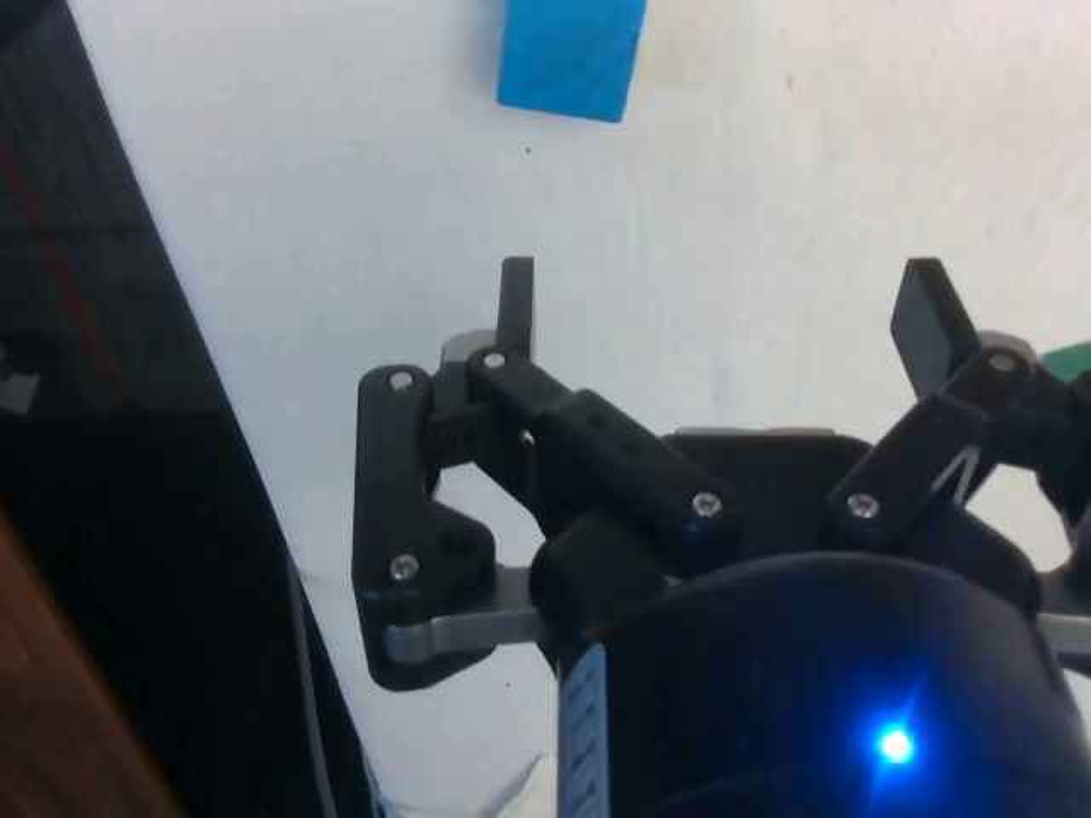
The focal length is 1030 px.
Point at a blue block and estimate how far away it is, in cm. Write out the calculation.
Position in the image: (570, 50)
Endpoints: (504, 47), (632, 61)
Size in pixels = sqrt((632 - 504)^2 + (61 - 47)^2) = 129 px
Real size ≈ 4.7 cm
Depth = focal length * real size / size in pixels = 1030 * 4.7 / 129 = 37.5 cm
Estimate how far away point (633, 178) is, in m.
0.46
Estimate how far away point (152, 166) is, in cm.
47.0
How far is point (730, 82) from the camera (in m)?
0.43
